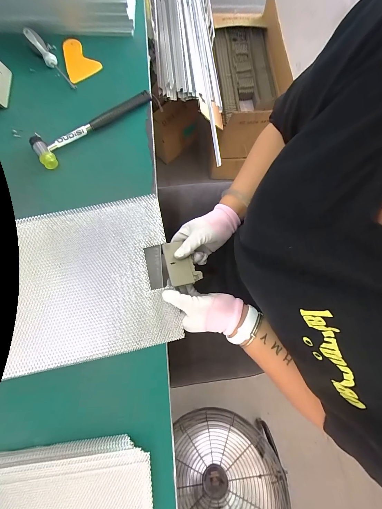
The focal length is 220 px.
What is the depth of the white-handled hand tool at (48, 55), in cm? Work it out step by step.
Edge pixels: (24, 27), (72, 89)
Actual size across the line of sight ≈ 15.8 cm
Size in pixels = √((72 − 24)² + (89 − 27)²) = 78 px
Depth = focal length × actual size ÷ size in pixels = 220 × 15.8 ÷ 78 = 44.6 cm
